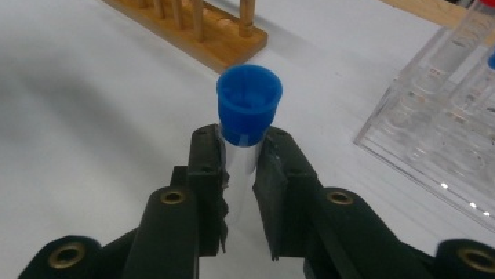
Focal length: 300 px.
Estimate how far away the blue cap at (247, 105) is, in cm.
7.1
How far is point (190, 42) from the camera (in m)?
0.302
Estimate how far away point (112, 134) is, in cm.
25.5
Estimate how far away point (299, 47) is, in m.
0.318
